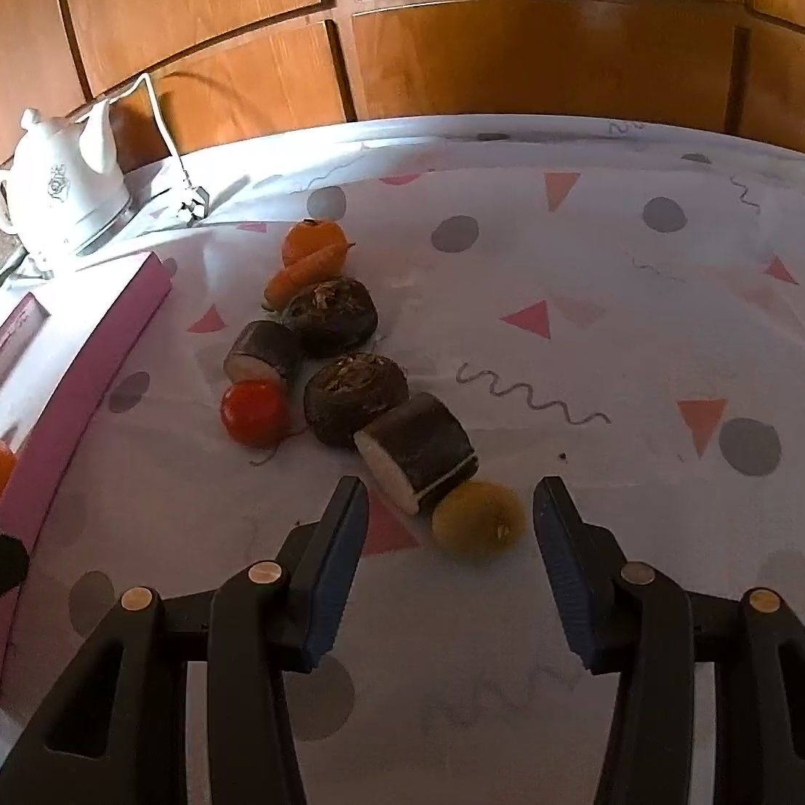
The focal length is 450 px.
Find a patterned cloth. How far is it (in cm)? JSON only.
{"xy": [713, 333], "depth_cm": 19.6}
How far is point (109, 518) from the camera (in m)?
0.146
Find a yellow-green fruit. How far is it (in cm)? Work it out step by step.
Pixel: (477, 520)
Opposite edges: (439, 547), (517, 496)
Apparent size = sqrt((517 - 439)^2 + (547 - 496)^2) = 93 px
True size ≈ 2.9 cm
Distance from the camera = focal length * true size / apparent size = 450 * 2.9 / 93 = 14.0 cm
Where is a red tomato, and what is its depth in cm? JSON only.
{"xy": [252, 411], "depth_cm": 16.4}
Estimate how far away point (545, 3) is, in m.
0.289
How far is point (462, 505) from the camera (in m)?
0.131
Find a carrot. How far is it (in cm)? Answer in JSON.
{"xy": [307, 274], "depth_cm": 22.2}
